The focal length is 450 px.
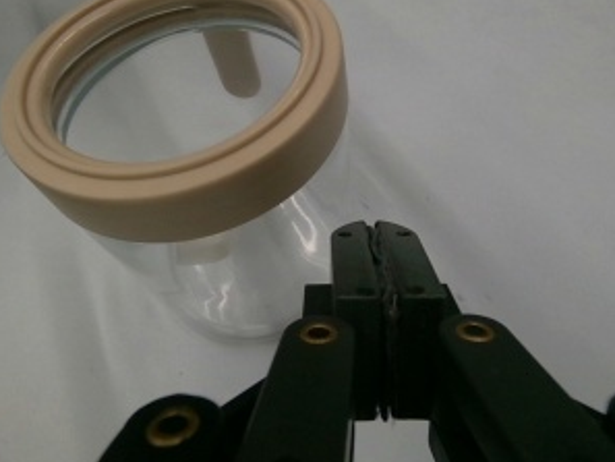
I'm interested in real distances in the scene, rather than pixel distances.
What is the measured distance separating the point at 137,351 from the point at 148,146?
0.10 meters

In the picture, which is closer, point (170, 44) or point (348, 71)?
point (348, 71)

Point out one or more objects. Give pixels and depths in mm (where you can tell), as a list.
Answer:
- jar (206, 268): 180 mm
- beige ring (174, 112)

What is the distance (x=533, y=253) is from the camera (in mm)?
169

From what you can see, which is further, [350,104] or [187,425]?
[350,104]

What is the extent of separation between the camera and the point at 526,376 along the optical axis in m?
0.06

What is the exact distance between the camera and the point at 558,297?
0.16 metres

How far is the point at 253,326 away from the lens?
0.17 meters

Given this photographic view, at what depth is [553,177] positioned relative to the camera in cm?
18.5

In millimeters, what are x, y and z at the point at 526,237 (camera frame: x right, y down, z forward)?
(87, 2, 173)

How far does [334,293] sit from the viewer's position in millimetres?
80

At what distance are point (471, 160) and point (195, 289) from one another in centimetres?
12.8

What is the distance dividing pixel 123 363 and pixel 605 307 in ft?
0.58

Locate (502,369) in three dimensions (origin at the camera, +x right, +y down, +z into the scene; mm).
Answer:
(27, 19, 60)

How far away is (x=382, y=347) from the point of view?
79 mm

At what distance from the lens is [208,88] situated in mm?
239

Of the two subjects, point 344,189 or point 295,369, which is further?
point 344,189

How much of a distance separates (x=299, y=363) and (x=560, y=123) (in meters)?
0.19
